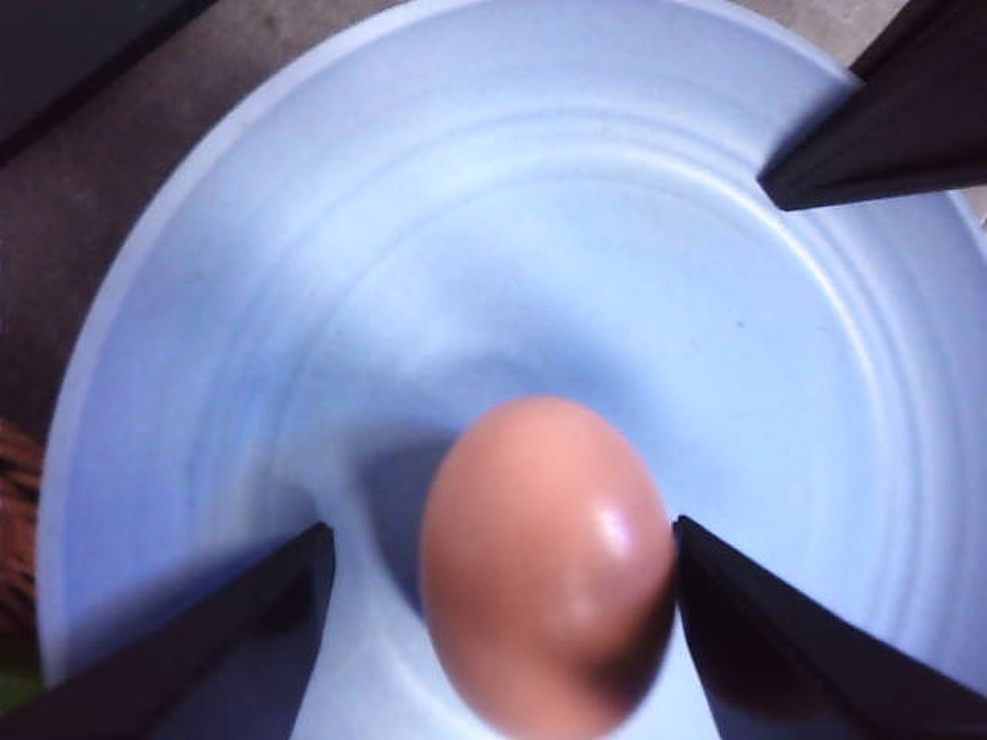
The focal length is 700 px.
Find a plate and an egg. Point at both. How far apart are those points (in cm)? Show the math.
Plate: pixel (540, 232), depth ≈ 15.5 cm
Egg: pixel (540, 572), depth ≈ 10.2 cm
Gap across the image ≈ 6.0 cm
Depth gap = 15.5 - 10.2 = 5.3 cm
Distance = sqrt(gap across the image^2 + depth gap^2) = sqrt(6.0^2 + 5.3^2) = 8.0 cm
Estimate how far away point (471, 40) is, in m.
0.12
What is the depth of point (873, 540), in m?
0.17
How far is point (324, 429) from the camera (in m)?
0.14
